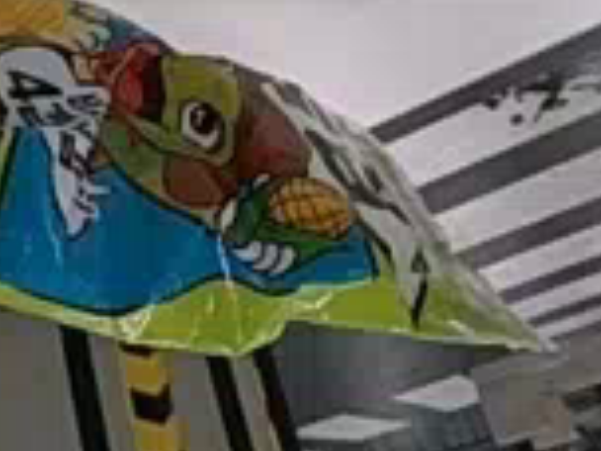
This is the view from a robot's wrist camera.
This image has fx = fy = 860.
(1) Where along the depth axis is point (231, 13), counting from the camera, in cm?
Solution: 40.3 centimeters from the camera.
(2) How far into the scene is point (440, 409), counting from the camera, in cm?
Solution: I'd say 839.0 centimeters.
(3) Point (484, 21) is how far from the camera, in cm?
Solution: About 47.7 centimeters from the camera.
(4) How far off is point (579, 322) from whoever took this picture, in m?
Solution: Somewhere near 5.961 meters.
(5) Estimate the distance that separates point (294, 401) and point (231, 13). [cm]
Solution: Best guess: 565.5 centimeters.
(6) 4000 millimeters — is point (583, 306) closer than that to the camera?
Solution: No.
